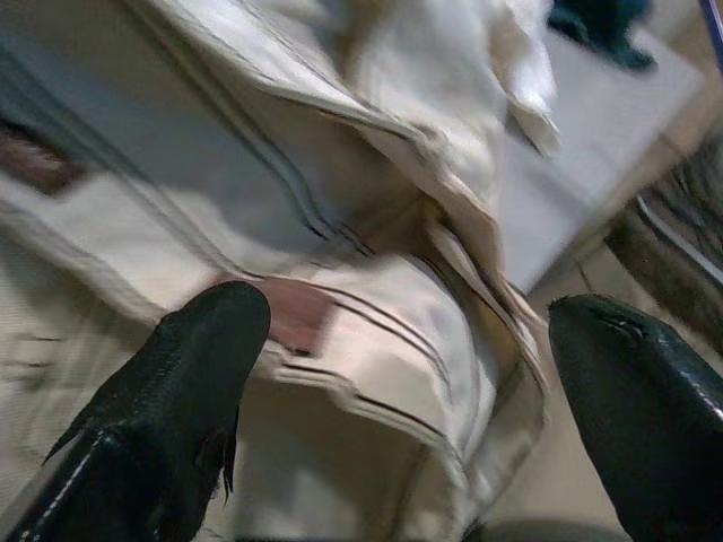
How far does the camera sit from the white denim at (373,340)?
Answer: 14.6 cm.
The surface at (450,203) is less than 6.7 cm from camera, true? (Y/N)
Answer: N.
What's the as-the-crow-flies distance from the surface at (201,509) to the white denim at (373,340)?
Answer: 8.1 cm.
